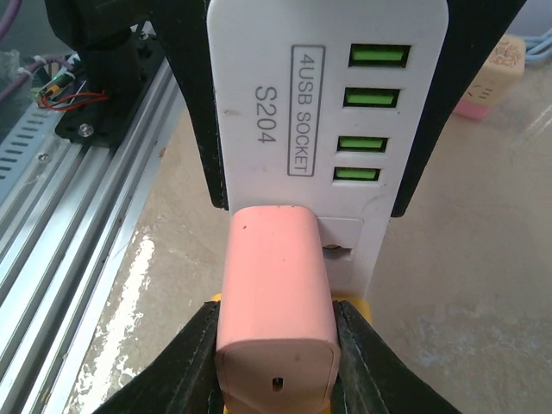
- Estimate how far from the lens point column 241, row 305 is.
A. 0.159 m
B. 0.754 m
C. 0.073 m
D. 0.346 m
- C. 0.073 m
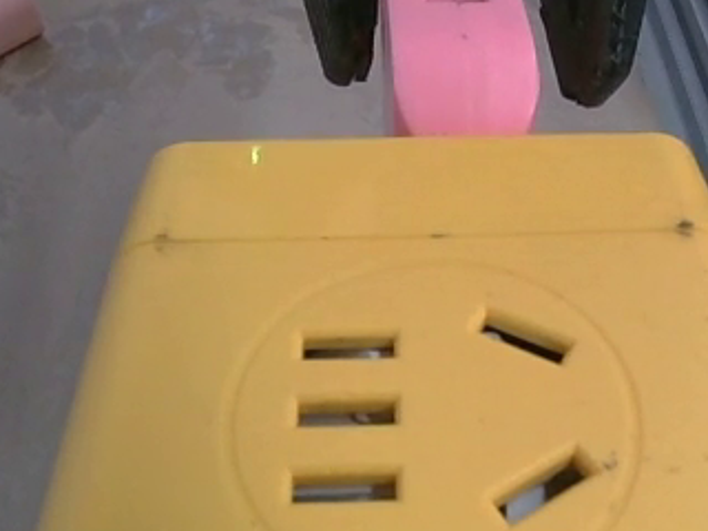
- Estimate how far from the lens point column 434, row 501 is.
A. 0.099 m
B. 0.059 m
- B. 0.059 m
